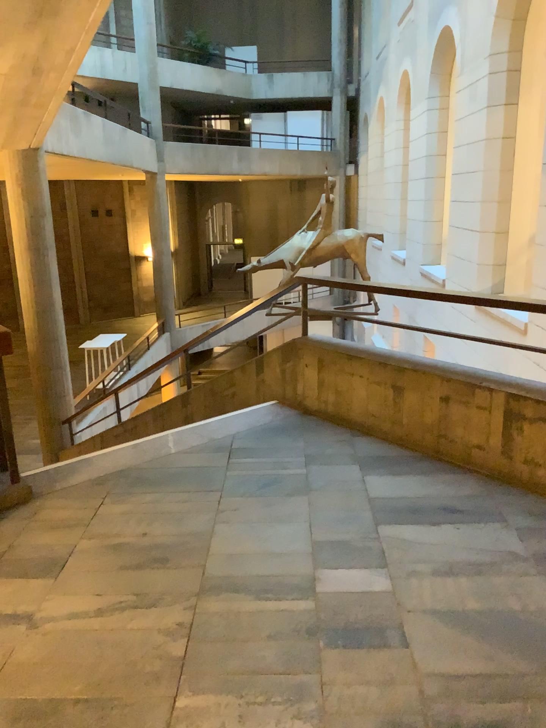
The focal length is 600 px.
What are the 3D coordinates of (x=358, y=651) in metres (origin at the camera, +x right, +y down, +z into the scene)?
(0.29, 0.99, 2.02)

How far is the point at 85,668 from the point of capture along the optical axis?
6.53 feet

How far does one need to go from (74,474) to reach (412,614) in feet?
6.62

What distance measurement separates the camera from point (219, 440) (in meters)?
3.82

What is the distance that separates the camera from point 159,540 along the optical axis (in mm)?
2715

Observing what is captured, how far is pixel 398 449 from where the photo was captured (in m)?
3.67

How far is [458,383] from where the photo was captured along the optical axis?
3320mm

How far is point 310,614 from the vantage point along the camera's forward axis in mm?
2211

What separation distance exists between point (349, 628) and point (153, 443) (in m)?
2.00

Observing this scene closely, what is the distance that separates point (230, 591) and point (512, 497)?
1499mm

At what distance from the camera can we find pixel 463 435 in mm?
3342

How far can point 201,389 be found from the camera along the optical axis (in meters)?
4.93

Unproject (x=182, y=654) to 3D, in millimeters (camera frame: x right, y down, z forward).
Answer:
(-302, 1002, 2031)

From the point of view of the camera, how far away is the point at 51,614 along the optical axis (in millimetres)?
2250

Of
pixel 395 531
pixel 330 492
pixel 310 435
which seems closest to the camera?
pixel 395 531

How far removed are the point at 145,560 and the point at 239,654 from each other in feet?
2.31

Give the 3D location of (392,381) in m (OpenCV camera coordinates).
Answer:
(0.74, 0.15, 3.71)

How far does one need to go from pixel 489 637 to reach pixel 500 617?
120 millimetres

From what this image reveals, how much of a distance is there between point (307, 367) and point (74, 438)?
1.63 m

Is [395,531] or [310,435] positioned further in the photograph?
[310,435]

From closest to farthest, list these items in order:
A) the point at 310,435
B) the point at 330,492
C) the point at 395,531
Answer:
the point at 395,531
the point at 330,492
the point at 310,435
